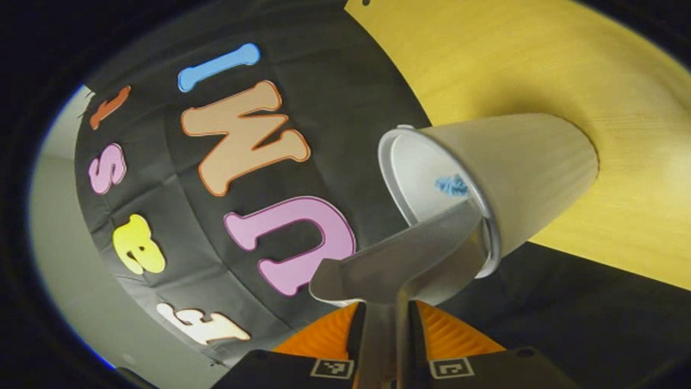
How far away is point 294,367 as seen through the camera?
2.43 inches

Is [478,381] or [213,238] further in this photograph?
[213,238]

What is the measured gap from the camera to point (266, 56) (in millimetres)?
484

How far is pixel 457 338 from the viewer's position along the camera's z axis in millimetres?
77

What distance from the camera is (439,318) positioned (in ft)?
0.31

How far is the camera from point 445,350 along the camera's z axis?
7.1cm

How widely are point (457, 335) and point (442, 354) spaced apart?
0.049ft

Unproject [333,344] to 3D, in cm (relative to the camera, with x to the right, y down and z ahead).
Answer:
(-0.8, 7.0, 8.3)

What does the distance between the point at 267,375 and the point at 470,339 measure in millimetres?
82

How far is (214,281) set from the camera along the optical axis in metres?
0.51

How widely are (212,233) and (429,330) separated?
54.6 centimetres

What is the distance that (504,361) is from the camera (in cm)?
4.9

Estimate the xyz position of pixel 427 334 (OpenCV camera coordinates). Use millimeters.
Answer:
(33, 68, 83)

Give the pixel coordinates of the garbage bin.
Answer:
(514,169)

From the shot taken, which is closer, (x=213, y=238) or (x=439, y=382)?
(x=439, y=382)

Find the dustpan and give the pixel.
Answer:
(406,249)

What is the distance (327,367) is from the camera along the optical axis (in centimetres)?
6.2

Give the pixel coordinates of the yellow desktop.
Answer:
[652, 169]
